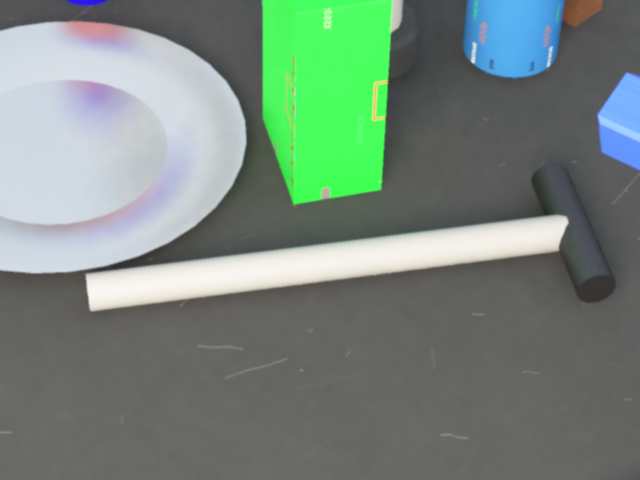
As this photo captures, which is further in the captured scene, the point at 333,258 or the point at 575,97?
the point at 575,97

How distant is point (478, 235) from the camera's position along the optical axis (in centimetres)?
117.6

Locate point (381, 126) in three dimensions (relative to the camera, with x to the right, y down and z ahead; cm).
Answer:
(4.2, -7.7, 119.8)

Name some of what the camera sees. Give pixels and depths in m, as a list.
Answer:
- hammer [380, 256]: 1.165 m

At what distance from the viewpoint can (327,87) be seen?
116.1cm

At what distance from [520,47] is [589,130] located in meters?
0.080

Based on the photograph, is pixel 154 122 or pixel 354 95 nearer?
pixel 354 95

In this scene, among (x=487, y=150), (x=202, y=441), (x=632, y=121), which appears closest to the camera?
(x=632, y=121)

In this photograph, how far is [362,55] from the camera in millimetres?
1149

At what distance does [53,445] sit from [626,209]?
0.435 meters

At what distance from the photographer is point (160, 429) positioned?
3.562ft

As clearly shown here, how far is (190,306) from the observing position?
115.9cm

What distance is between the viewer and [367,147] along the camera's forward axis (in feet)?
3.965

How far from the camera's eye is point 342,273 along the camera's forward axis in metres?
1.164

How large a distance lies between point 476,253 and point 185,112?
25.0cm

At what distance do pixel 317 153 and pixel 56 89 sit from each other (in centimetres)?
22.7

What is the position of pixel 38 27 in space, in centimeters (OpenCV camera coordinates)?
(-21.5, -16.2, 134.0)

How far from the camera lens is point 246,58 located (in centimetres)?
134.2
